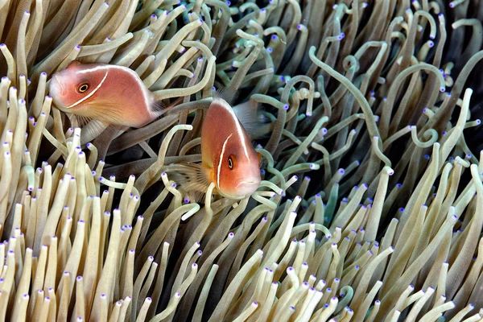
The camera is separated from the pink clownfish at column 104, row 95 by 49.2 centimetres.
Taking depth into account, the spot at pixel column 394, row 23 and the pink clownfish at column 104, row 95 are 22.6 centimetres apart.
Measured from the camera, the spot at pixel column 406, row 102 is 58.9 centimetres away.
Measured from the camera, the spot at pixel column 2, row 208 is 43.8 centimetres away.
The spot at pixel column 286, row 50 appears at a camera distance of 61.4 centimetres.
